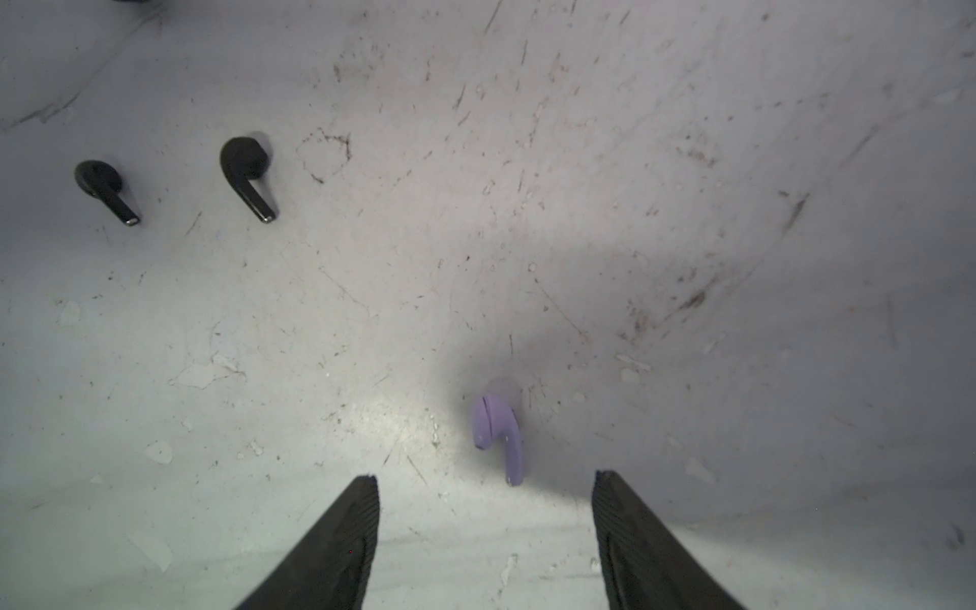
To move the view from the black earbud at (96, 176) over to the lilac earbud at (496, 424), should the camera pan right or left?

Right.

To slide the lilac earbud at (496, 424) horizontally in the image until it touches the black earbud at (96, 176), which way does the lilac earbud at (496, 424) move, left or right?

Left.

